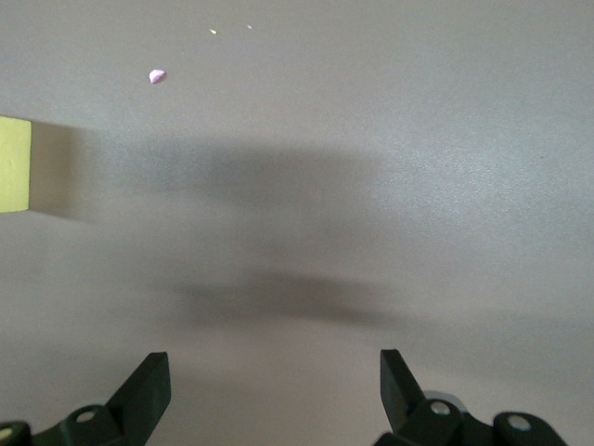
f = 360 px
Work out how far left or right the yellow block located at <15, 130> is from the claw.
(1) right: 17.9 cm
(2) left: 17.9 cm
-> 2
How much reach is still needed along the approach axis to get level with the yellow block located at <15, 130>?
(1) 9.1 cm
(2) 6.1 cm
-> 1
